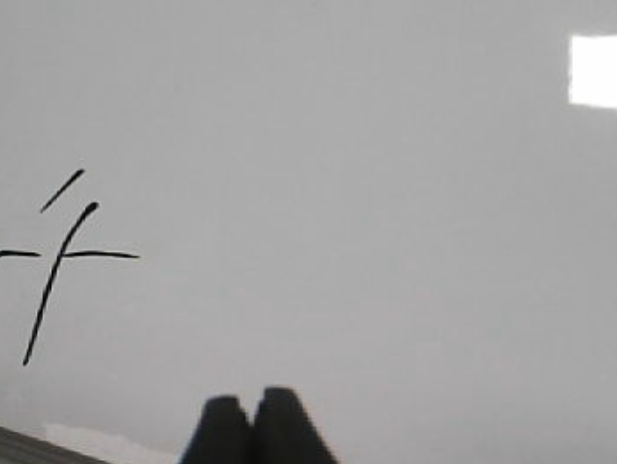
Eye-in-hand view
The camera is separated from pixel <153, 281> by 14in.
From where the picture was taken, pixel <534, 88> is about 13in away.
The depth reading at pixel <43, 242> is 15in.
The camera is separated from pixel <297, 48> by 15in.
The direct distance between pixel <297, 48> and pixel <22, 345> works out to 7in.
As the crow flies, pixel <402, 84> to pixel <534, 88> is 2in.
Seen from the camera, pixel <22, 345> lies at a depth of 15in.
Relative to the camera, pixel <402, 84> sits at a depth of 14in.
